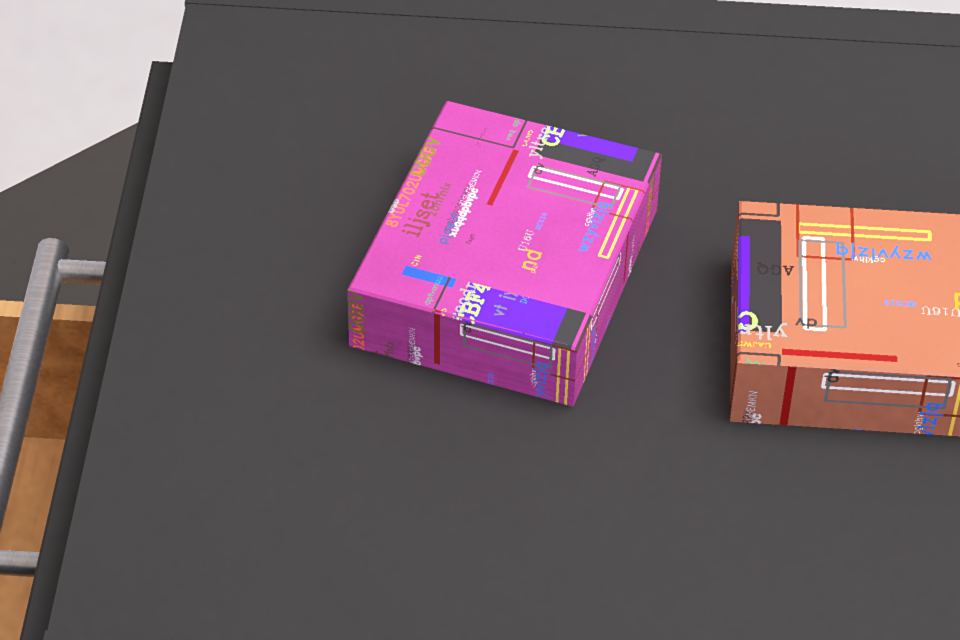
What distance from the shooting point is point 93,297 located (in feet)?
4.190

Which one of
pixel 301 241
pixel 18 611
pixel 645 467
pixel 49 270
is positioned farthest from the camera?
pixel 18 611

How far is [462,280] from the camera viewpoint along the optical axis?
0.774m

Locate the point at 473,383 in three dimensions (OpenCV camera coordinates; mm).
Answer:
(-2, 19, 782)

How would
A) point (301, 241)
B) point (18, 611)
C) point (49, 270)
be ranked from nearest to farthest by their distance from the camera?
point (301, 241) → point (49, 270) → point (18, 611)

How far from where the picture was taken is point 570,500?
0.752 metres

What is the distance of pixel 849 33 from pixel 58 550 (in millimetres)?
325

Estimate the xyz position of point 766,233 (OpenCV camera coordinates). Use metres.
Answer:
(0.086, -0.026, 0.787)

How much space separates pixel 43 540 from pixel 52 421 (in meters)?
0.280

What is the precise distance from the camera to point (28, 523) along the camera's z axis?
1.019m

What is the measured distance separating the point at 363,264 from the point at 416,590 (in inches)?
4.14

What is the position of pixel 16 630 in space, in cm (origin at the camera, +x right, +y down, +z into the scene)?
(-17.5, 11.7, 98.4)

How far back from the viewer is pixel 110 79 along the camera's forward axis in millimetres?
2418

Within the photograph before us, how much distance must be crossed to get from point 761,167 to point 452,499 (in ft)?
0.558

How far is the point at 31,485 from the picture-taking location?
1031 mm

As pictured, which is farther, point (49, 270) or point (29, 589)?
point (29, 589)

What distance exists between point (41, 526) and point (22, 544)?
1.1 cm

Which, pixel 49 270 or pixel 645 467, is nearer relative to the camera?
pixel 645 467

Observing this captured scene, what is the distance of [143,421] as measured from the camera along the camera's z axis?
0.770m

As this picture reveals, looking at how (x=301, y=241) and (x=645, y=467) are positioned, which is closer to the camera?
(x=645, y=467)

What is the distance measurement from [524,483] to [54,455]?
1.112 feet

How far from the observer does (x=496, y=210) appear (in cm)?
79.4

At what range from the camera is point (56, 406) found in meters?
1.032
